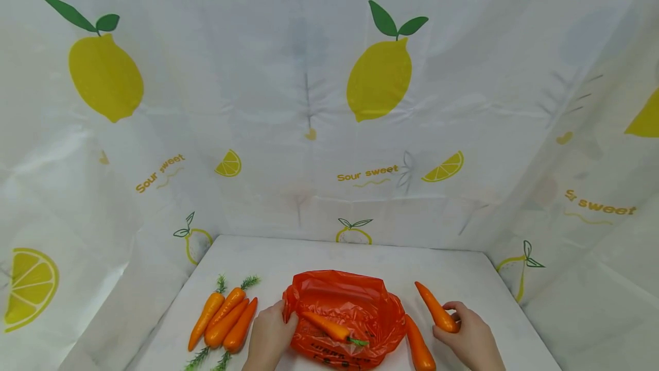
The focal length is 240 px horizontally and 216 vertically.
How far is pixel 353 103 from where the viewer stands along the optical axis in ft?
1.799

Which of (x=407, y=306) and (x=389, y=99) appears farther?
(x=407, y=306)

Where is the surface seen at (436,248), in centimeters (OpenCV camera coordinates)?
(40.7, 25.2, 86.3)

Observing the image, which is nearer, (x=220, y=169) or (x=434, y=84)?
(x=434, y=84)

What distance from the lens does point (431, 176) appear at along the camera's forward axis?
0.691 m

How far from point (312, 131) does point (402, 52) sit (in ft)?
0.885

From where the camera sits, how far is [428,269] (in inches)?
30.57

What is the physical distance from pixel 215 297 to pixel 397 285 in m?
0.521

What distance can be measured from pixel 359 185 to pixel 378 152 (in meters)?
0.126

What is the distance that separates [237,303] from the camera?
0.670m

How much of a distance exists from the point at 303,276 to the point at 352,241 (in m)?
0.302

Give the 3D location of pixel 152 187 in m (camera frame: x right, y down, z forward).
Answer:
(-0.466, 0.004, 0.660)

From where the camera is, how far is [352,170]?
66.8cm

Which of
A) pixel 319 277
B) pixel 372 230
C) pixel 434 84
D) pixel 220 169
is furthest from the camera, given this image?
pixel 372 230

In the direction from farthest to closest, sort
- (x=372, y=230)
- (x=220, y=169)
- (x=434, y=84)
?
1. (x=372, y=230)
2. (x=220, y=169)
3. (x=434, y=84)

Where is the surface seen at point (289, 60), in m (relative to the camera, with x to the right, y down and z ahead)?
(-0.071, -0.295, 0.513)

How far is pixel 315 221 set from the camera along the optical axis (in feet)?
2.711

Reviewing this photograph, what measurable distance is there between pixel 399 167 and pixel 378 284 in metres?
0.350

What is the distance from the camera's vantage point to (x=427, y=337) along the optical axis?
603 millimetres

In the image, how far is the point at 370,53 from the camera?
488 mm

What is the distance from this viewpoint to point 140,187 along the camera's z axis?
24.85 inches

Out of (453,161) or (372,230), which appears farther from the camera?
(372,230)

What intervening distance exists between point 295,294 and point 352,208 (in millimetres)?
317
